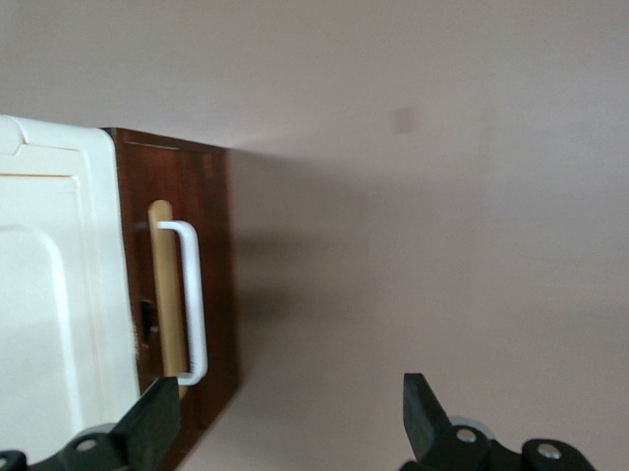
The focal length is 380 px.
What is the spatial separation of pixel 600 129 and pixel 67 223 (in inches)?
20.18

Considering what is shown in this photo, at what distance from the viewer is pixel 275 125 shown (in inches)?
19.06

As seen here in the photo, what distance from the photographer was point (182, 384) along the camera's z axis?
390 mm

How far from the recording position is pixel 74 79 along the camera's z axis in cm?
53.8

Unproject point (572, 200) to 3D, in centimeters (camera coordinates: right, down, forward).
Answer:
(28.4, -4.5, 42.2)

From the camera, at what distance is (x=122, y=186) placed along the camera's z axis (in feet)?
1.063

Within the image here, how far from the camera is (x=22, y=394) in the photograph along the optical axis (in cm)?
24.4

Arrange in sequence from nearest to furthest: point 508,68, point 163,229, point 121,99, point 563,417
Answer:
point 163,229 < point 508,68 < point 563,417 < point 121,99

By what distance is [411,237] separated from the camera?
1.539 feet

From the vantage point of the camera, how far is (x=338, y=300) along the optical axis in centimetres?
50.4

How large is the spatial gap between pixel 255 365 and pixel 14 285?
0.361 metres

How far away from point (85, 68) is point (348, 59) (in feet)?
1.217

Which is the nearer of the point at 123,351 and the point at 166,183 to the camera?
the point at 123,351

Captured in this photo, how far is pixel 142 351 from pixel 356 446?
0.341 metres

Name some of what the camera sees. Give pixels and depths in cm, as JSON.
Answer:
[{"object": "white bar handle", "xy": [192, 299], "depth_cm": 37.9}, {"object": "cream-topped cabinet", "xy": [49, 285], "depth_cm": 26.1}]

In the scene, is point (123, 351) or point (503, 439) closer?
point (123, 351)

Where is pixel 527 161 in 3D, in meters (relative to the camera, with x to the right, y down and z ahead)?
(0.236, -0.089, 0.426)

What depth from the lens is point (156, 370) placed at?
1.225 feet
